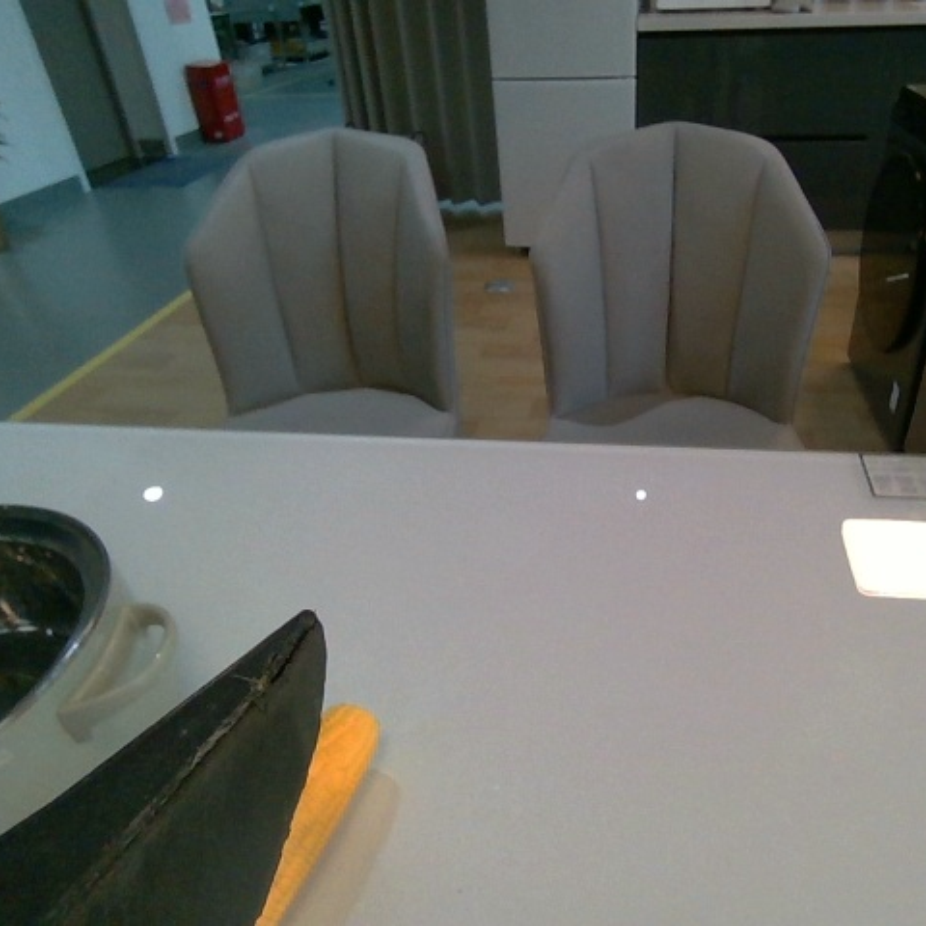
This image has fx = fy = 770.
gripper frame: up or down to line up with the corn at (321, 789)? down
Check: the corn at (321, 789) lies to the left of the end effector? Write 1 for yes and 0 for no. 1
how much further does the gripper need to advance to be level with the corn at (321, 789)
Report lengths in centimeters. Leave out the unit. 20.1
